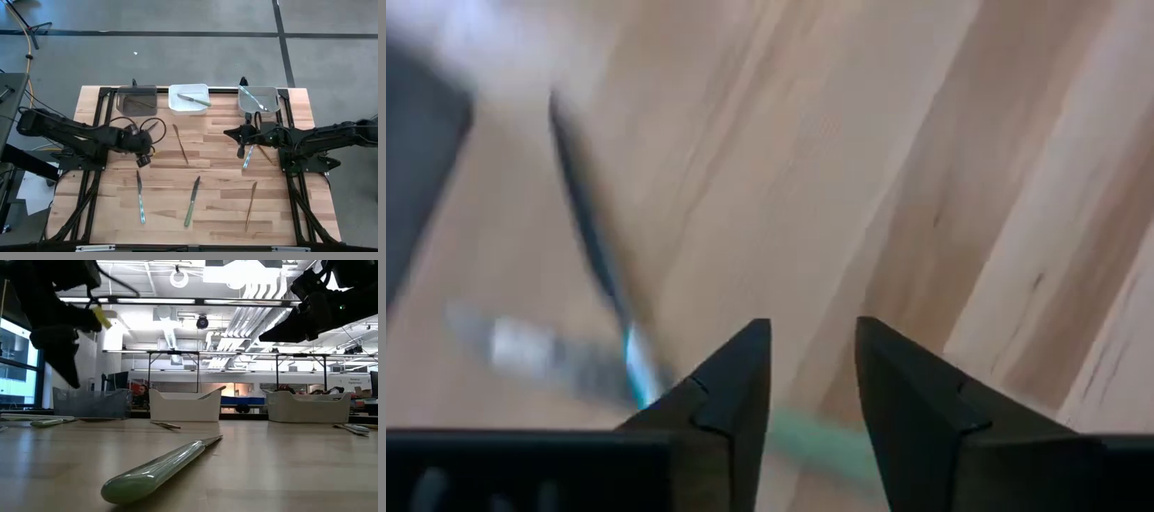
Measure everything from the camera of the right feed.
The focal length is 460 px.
end effector lateral offset to the light blue handle at pixel (604,290) = 8.1 cm left
measured depth of the light blue handle at pixel (604,290) = 18.8 cm
